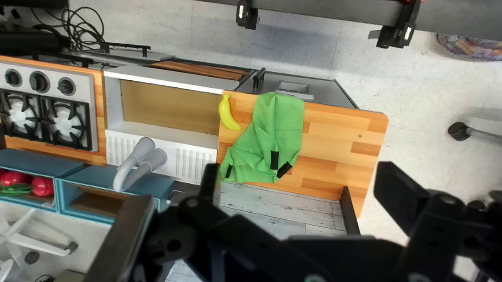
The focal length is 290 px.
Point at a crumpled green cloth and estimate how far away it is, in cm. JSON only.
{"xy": [274, 129], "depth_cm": 68.2}
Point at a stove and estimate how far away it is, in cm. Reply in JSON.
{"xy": [43, 113], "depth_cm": 85.2}
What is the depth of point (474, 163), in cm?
122.8
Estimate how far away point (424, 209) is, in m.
0.116
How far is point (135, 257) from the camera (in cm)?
8.4
